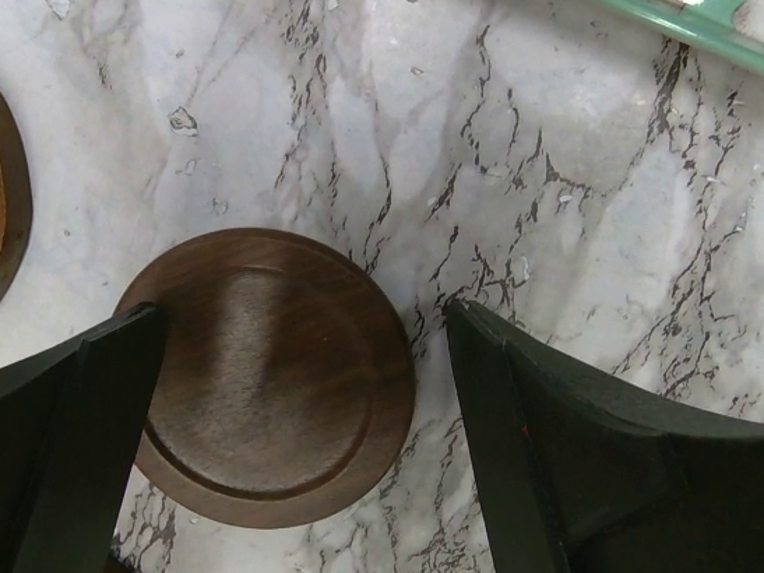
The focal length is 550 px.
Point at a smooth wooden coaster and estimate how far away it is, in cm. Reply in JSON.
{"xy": [280, 415], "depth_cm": 15.5}
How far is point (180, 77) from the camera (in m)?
0.15
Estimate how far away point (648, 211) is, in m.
0.14
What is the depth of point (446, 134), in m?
0.14
